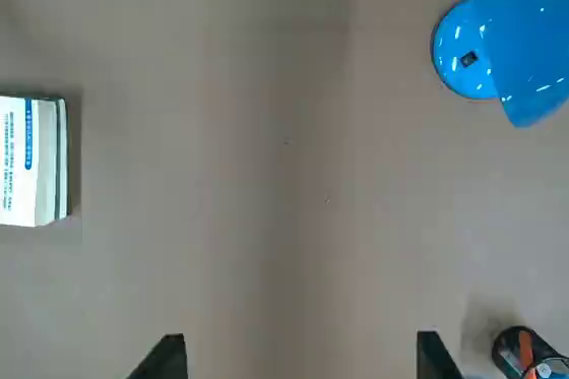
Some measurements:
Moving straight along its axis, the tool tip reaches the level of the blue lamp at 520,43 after 111 mm.
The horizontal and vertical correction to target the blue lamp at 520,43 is 132 mm to the right and 141 mm up.
